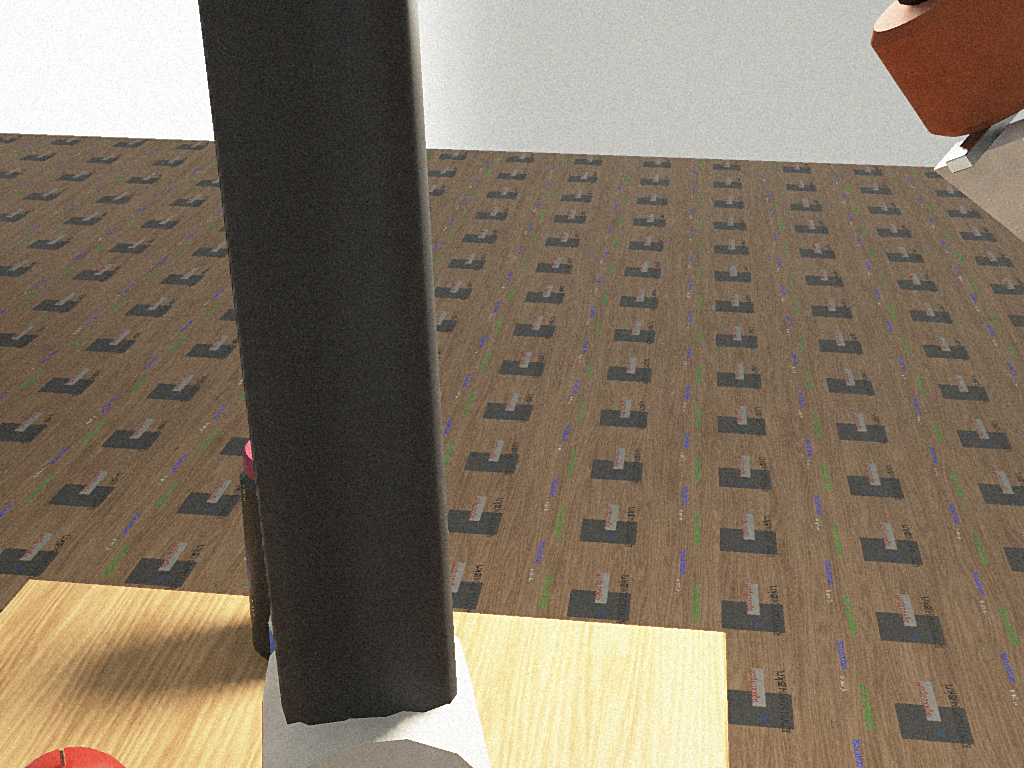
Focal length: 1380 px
Q1. If you measured straight from the spot at pixel (243, 556) to the spot at pixel (875, 522) with a ruler, what would you get (centimetres)? Roughly is fine. Write numbers in words.
A1. one hundred seventeen centimetres

Q2. Please determine how far apart the spot at pixel (1021, 13) and the spot at pixel (807, 295) are. Give it in centimetres. Roughly is fine. Write numbers in words.
A2. three hundred thirty centimetres

Q3. whats closer to the camera the spot at pixel (807, 295) or the spot at pixel (923, 173)
A3. the spot at pixel (807, 295)

Q4. Work out how much farther the spot at pixel (875, 522) lies from the camera than the spot at pixel (77, 620) does. Give it in centimetres. Roughly is fine. Write numbers in words.
A4. one hundred sixty centimetres

Q5. How much larger is the depth of the spot at pixel (243, 556) than that of the spot at pixel (1021, 13) (centimetres)? Roughly is fine. Write numbers in words.
A5. one hundred ninety-three centimetres

Q6. how far is the spot at pixel (923, 173) from the spot at pixel (77, 620) in real life
Give it in centimetres. Roughly is fine. Write numbers in words.
A6. four hundred fifty-one centimetres

Q7. The spot at pixel (246, 535) is less than 200 centimetres from camera, true?
A7. yes

